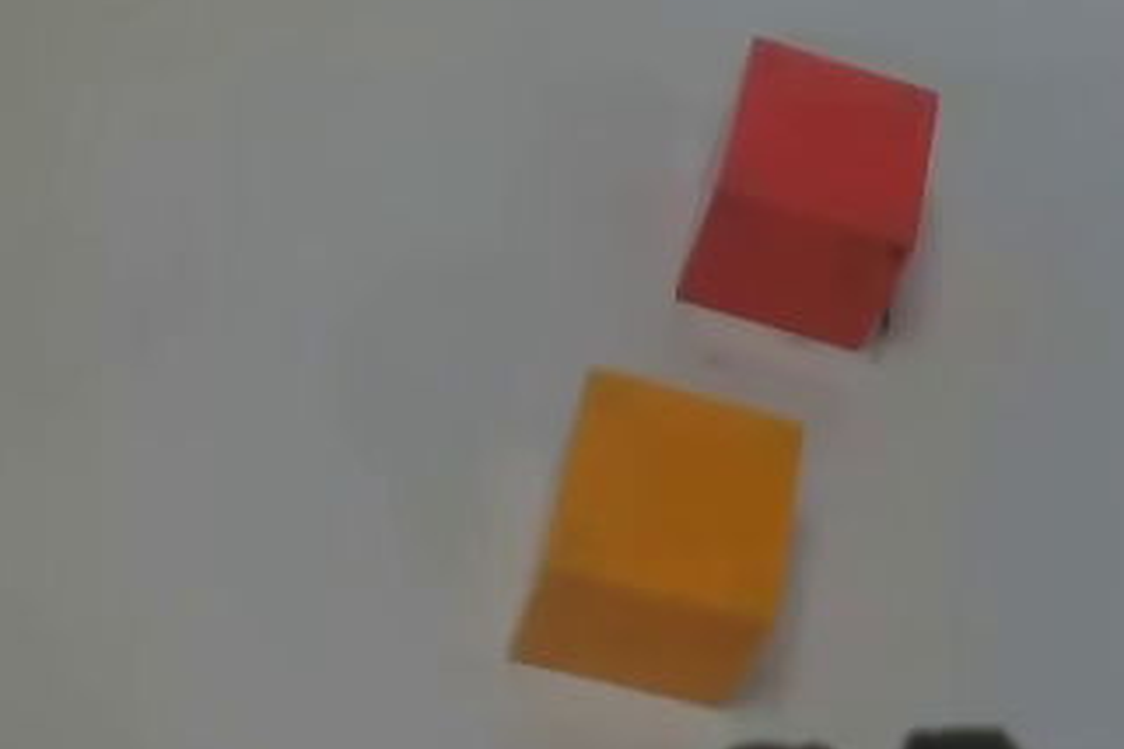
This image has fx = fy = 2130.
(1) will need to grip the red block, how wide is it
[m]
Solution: approx. 0.040m
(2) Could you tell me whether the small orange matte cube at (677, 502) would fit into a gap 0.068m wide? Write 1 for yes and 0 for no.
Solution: 1
